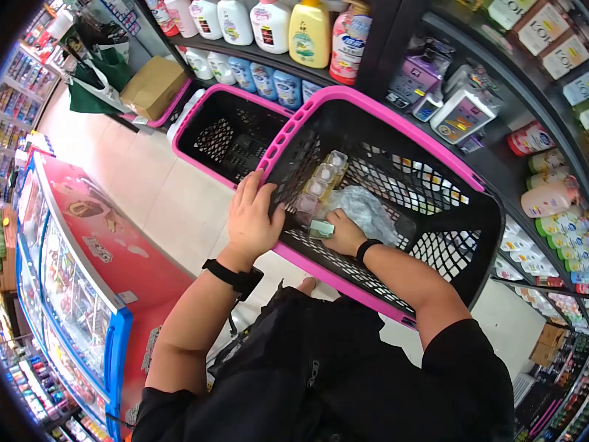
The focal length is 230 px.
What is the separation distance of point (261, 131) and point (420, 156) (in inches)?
32.56

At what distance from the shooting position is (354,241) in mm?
506

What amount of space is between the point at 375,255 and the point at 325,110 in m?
0.346

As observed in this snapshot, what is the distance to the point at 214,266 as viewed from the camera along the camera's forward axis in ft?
1.189

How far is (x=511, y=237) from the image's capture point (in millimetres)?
632

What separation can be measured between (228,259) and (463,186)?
0.544 metres

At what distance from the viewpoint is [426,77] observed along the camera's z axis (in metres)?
0.345

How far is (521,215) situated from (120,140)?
235.2cm

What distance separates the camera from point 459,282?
0.462 metres

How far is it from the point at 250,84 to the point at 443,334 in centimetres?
100.8

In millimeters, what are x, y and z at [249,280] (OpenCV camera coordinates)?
(-85, 110, 406)

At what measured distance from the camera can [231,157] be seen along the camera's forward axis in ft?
4.208

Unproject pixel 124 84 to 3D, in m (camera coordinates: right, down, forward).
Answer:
(-0.894, -0.684, 0.752)

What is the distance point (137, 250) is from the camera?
104.8 cm

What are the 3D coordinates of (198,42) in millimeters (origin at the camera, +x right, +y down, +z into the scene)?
(-397, -690, 621)

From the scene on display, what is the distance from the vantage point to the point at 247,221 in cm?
37.4

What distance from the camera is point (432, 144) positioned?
1.318ft

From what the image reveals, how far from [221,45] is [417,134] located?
2.334 feet
